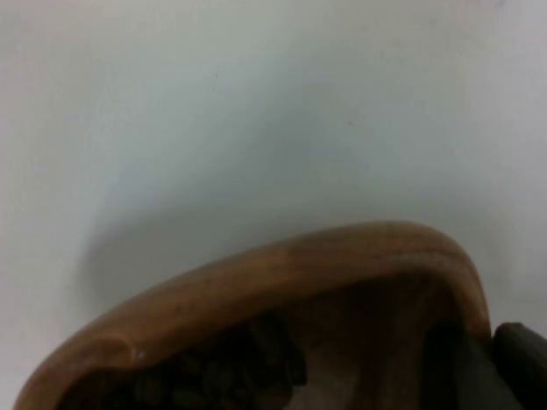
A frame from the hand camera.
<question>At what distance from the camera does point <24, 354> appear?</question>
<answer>0.129 metres</answer>
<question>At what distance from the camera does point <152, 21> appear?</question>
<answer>0.128 metres</answer>
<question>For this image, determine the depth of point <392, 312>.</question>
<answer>0.126 metres</answer>
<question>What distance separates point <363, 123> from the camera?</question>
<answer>0.136 metres</answer>
